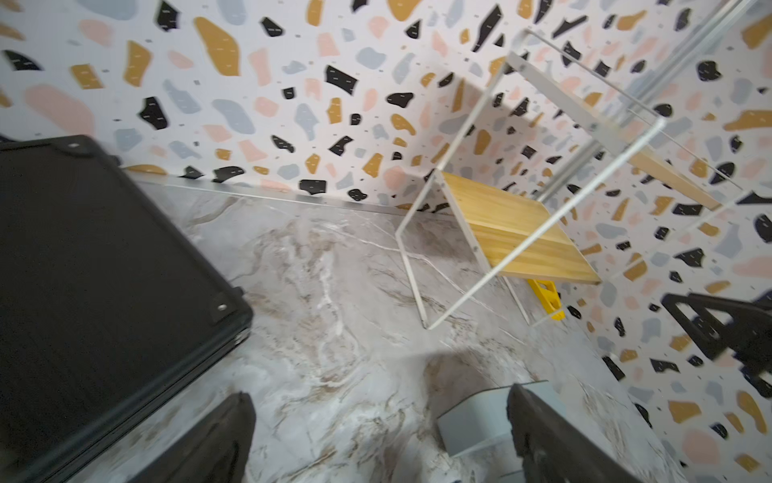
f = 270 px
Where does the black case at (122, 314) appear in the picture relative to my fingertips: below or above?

above

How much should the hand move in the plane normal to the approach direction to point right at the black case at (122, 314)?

left 22.7 centimetres; down 6.4 centimetres

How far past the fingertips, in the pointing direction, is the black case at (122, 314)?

about 12.5 centimetres

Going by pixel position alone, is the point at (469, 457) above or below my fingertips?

below

